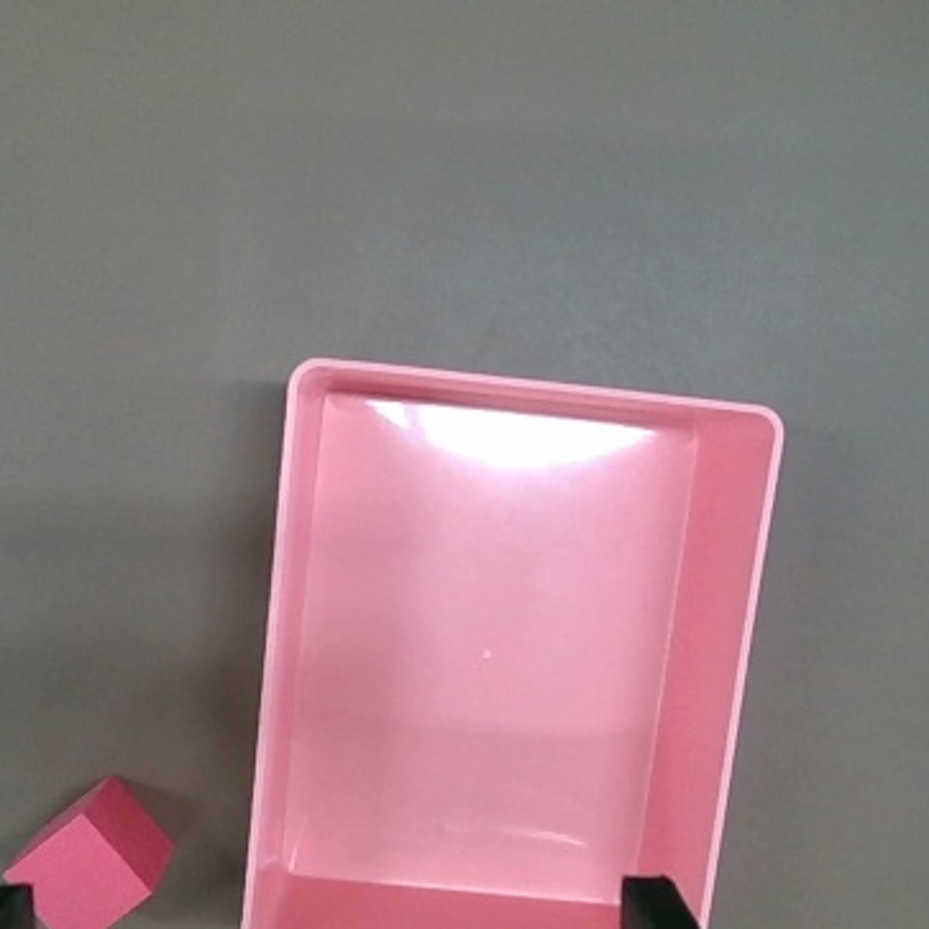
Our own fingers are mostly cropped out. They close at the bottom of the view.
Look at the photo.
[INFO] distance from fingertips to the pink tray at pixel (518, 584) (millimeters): 430
